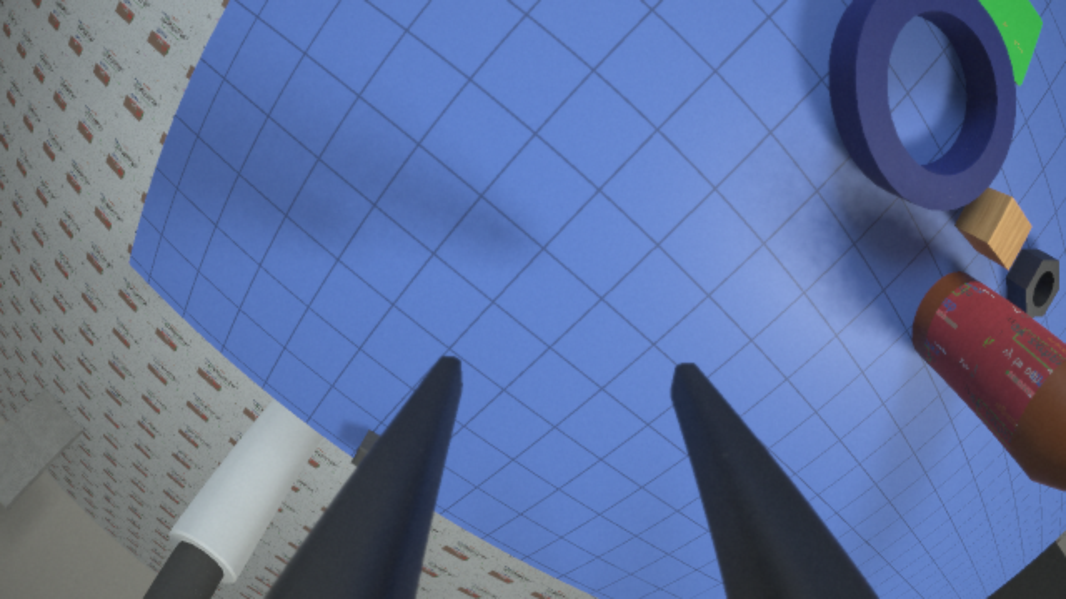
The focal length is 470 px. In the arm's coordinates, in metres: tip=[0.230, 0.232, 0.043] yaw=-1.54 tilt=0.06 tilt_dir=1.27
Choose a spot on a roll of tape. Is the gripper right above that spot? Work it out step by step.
Roll of tape: at (870, 112)
Going straight down, the gripper lands at: (571, 288)
Offset right in the picture ≈ 0.121 m
Offset up in the picture ≈ 0.097 m
Picture right, in the arm's axes = (cos(yaw), sin(yaw)) = (cos(-1.54), sin(-1.54)) = (0.031, -1.000)
Picture up, in the arm's axes = (-sin(yaw), cos(yaw)) = (1.000, 0.031)
Move = offset right × picture right + offset up × picture up = 0.121 × (0.031, -1.000) + 0.097 × (1.000, 0.031) = (0.101, -0.118) m
New position = tip + move = (0.230, 0.232) + (0.101, -0.118) = (0.331, 0.114) m
Distance to move = √(0.101² + (-0.118)²) = 0.155 m
Lined up (within 0.02 m)? 0.155 ≥ 0.02, so no
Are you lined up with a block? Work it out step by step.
Block: at (995, 227)
Going straight down, the gripper lands at: (571, 288)
Offset right in the picture ≈ 0.215 m
Offset up in the picture ≈ 0.060 m
Picture right, in the arm's axes = (cos(yaw), sin(yaw)) = (cos(-1.54), sin(-1.54)) = (0.031, -1.000)
Picture up, in the arm's axes = (-sin(yaw), cos(yaw)) = (1.000, 0.031)
Move = offset right × picture right + offset up × picture up = 0.215 × (0.031, -1.000) + 0.060 × (1.000, 0.031) = (0.067, -0.213) m
New position = tip + move = (0.230, 0.232) + (0.067, -0.213) = (0.297, 0.019) m
Distance to move = √(0.067² + (-0.213)²) = 0.223 m
Lined up (within 0.02 m)? 0.223 ≥ 0.02, so no
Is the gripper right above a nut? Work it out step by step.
Nut: at (1026, 278)
Going straight down, the gripper lands at: (571, 288)
Offset right in the picture ≈ 0.279 m
Offset up in the picture ≈ 0.032 m
Picture right, in the arm's axes = (cos(yaw), sin(yaw)) = (cos(-1.54), sin(-1.54)) = (0.031, -1.000)
Picture up, in the arm's axes = (-sin(yaw), cos(yaw)) = (1.000, 0.031)
Move = offset right × picture right + offset up × picture up = 0.279 × (0.031, -1.000) + 0.032 × (1.000, 0.031) = (0.041, -0.278) m
New position = tip + move = (0.230, 0.232) + (0.041, -0.278) = (0.271, -0.046) m
Distance to move = √(0.041² + (-0.278)²) = 0.281 m
Lined up (within 0.02 m)? 0.281 ≥ 0.02, so no
